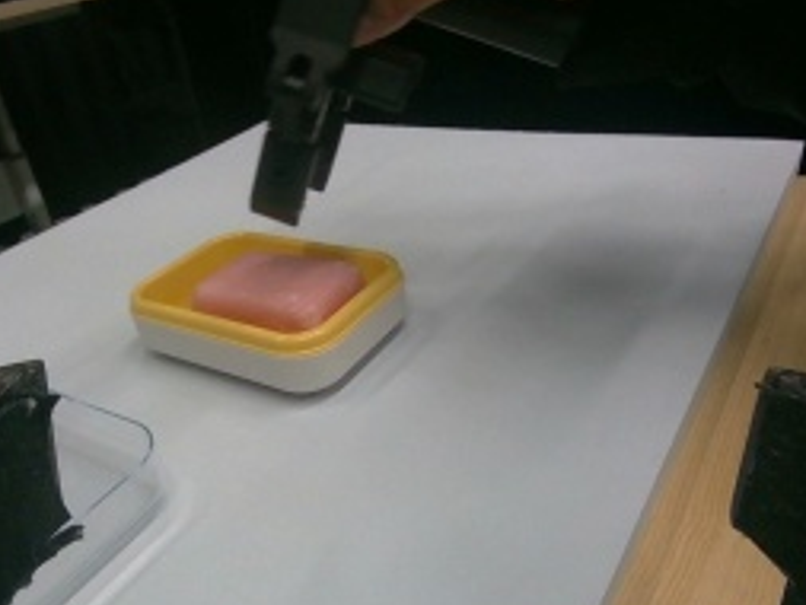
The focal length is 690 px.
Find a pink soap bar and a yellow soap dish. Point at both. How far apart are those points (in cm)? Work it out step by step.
Pink soap bar: pixel (278, 291), depth ≈ 33.2 cm
Yellow soap dish: pixel (294, 361), depth ≈ 30.9 cm
Gap across the image ≈ 3.5 cm
Depth gap = 33.2 − 30.9 = 2.3 cm
Distance = √(gap across the image² + depth gap²) = √(3.5² + 2.3²) = 4.2 cm
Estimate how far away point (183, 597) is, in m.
0.242
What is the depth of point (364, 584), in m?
0.236
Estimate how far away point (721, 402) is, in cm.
28.9
